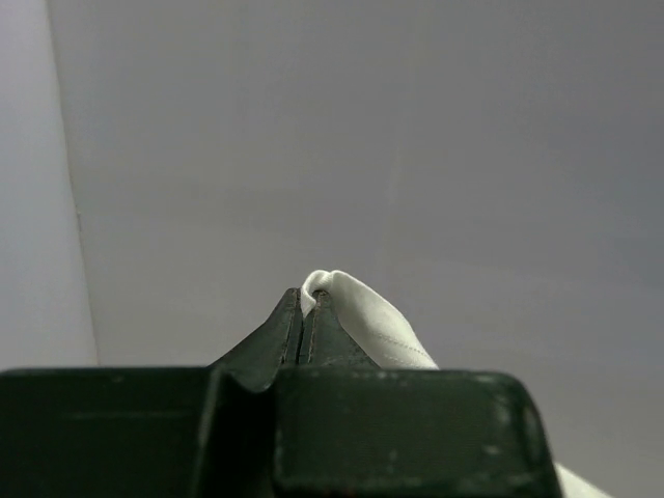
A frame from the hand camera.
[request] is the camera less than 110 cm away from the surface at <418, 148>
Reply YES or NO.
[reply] YES
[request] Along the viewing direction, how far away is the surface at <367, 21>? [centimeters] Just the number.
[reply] 39.4
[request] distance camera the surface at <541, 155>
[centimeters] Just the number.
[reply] 42.0
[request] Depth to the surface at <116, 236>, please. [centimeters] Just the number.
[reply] 51.6
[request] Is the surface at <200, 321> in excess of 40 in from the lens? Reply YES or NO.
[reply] NO
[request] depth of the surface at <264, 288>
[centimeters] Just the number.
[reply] 51.8
